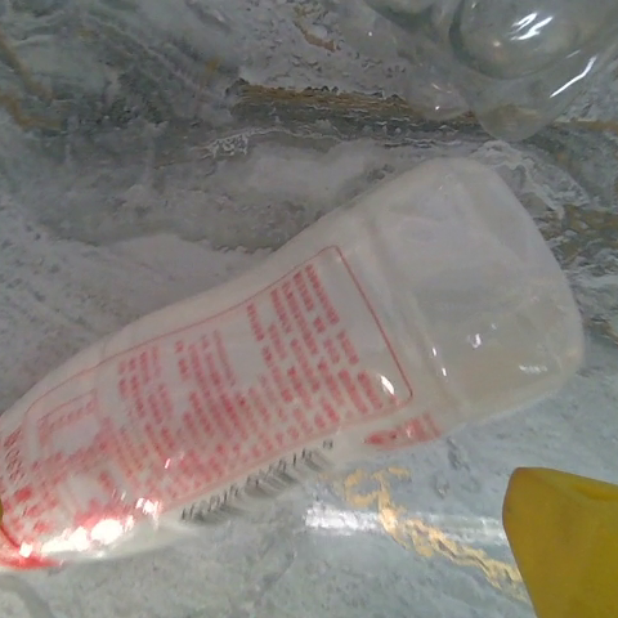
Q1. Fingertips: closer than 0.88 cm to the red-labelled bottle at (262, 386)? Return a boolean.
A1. false

